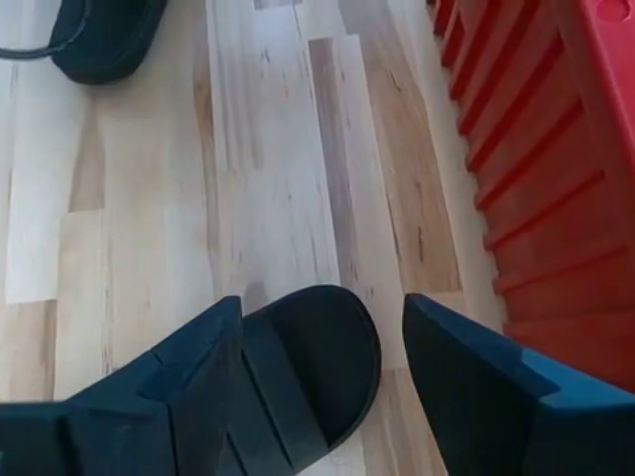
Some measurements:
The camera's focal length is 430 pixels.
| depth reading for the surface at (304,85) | 37.0 cm |
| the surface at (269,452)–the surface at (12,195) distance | 28.9 cm |
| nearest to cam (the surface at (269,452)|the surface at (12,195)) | the surface at (269,452) |
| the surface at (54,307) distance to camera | 31.3 cm |
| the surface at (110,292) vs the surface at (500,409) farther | the surface at (110,292) |
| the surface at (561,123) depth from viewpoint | 21.1 cm |
